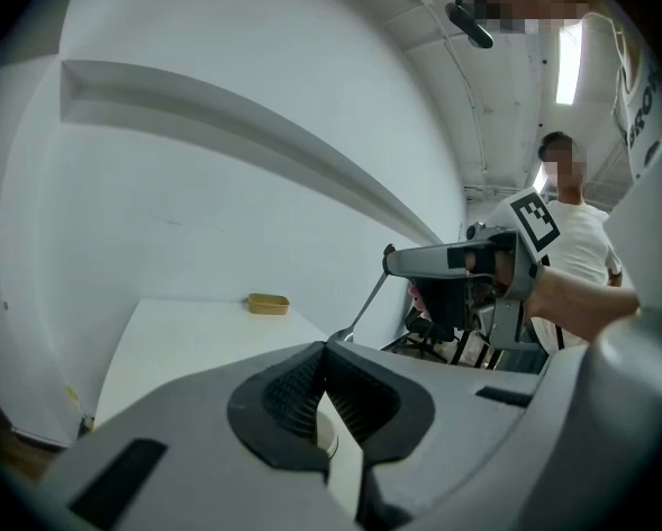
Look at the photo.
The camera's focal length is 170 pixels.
Subtracting the depth of the surface at [372, 116] from that of the surface at [406, 330] gives 1528 mm.
The depth gap between the surface at [183, 359] and the farther surface at [374, 213] is 910 mm.
In the real scene, the surface at [356, 298] and the surface at [372, 116] are separated by 1200 mm, point to point.
Behind the surface at [331, 122], at a greater camera distance, sits the surface at [356, 298], by 637 mm.
From the look of it, the surface at [335, 135] is 638 mm from the camera.
As the crow flies, the surface at [331, 122] to the surface at [183, 359] is 966 mm.
The distance from the surface at [374, 213] to the surface at [406, 330] is 1895 mm.
